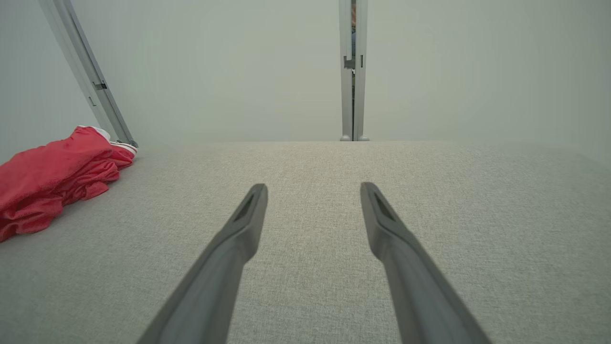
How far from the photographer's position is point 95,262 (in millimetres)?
277

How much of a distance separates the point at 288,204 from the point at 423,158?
248mm

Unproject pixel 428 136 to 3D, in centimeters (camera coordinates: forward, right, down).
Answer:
(79.9, 42.3, -11.9)

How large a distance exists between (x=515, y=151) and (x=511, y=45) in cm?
41.2

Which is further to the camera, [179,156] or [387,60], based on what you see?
[387,60]

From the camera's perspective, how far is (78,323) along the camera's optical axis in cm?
22.2

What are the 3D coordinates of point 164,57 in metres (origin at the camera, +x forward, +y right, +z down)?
(0.848, -0.517, -0.422)

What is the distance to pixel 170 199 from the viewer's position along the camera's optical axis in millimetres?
362

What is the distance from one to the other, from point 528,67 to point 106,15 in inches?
54.51

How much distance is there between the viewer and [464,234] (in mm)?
255

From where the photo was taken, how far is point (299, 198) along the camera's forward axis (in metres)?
0.332

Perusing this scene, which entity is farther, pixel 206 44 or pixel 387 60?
pixel 206 44

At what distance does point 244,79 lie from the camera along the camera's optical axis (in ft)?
2.736

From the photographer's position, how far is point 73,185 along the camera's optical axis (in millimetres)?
377

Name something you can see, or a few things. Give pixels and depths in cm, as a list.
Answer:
- garment (53,177): 33.5 cm

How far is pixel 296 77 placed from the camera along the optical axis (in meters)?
0.797

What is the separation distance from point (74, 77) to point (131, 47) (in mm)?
223
